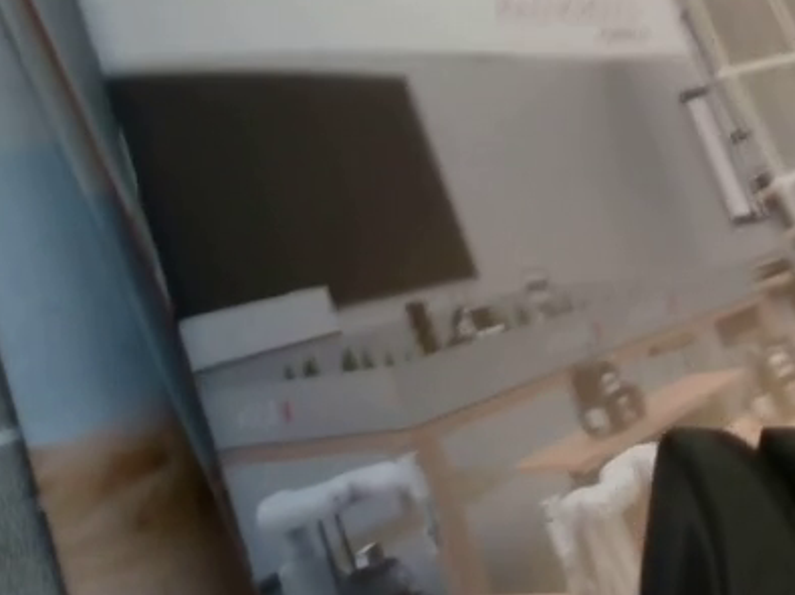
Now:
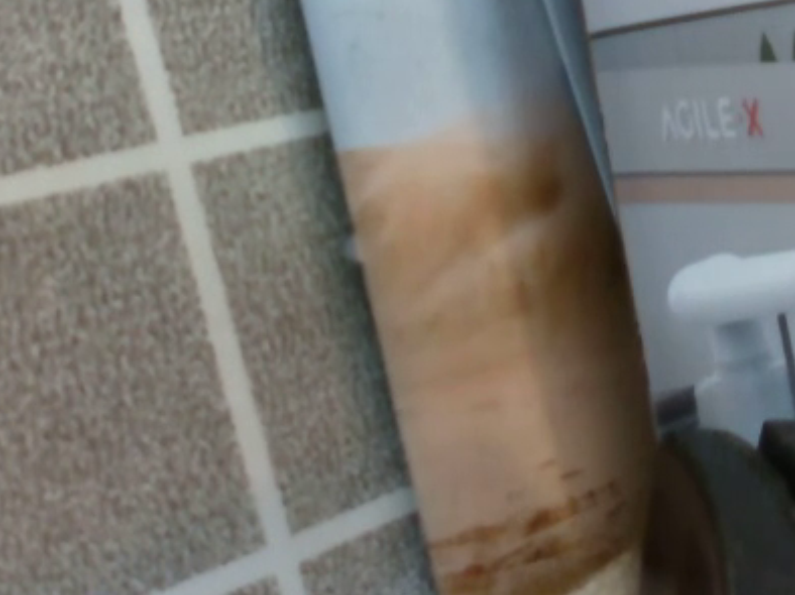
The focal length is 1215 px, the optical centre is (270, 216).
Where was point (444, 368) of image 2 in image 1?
[96, 567]
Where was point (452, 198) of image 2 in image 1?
[97, 468]
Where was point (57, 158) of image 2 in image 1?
out of view
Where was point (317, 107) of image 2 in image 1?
[16, 425]
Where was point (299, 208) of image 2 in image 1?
[6, 484]
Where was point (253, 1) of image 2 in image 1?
out of view
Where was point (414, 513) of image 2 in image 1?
out of view
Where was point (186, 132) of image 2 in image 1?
out of view
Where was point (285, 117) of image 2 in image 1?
out of view
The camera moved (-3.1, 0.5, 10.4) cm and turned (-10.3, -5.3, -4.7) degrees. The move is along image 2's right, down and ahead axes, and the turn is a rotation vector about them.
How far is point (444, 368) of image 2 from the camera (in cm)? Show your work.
In image 1: (96, 567)
Lens distortion: small
Without the rotation = (96, 567) rotated by (10.3, 5.3, 4.7) degrees = (195, 328)
Shift in x = 195 - 444 = -249 px
Pixels from centre = 195 - 270 = -75 px
Depth = (focal length × move right - pixels from centre × move ahead) / shift = (1215 × (-3.1) - (-75) × 10.4) / (-249) = (-3766.5 - (-780)) / (-249) = -2986.5 / (-249) = 12.0 cm
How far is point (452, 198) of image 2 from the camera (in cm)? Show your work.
In image 1: (97, 468)
Lens distortion: small
Without the rotation = (97, 468) rotated by (10.3, 5.3, 4.7) degrees = (202, 235)
Shift in x = 202 - 452 = -250 px
Pixels from centre = 202 - 270 = -68 px
Depth = (focal length × move right - pixels from centre × move ahead) / shift = (1215 × (-3.1) - (-68) × 10.4) / (-250) = (-3766.5 - (-707.2)) / (-250) = -3059.3 / (-250) = 12.2 cm
